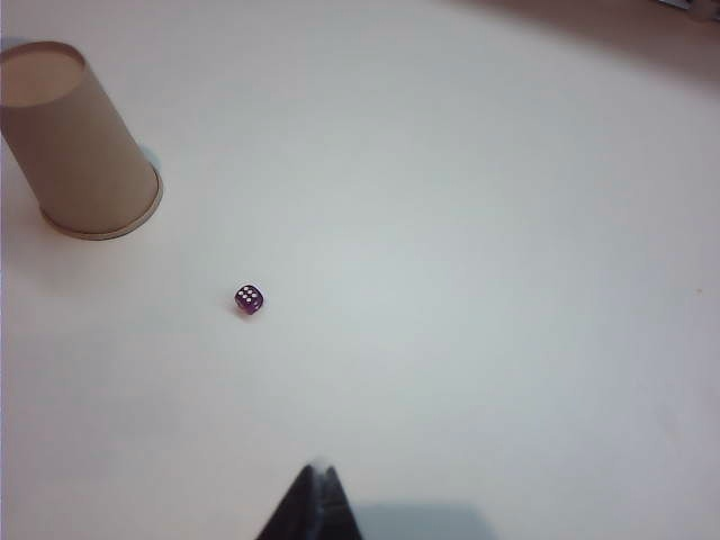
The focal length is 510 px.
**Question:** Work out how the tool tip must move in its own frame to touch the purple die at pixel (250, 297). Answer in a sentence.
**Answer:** In the gripper's own frame, the offset from the fingertips to the purple die at pixel (250, 297) is 2.4 in to the left, 3.3 in down and 6.9 in forward.

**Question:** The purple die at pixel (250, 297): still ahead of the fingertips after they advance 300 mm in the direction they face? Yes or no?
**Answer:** No

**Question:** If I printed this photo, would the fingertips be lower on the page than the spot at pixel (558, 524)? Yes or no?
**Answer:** No.

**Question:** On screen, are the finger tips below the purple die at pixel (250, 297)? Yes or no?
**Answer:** Yes.

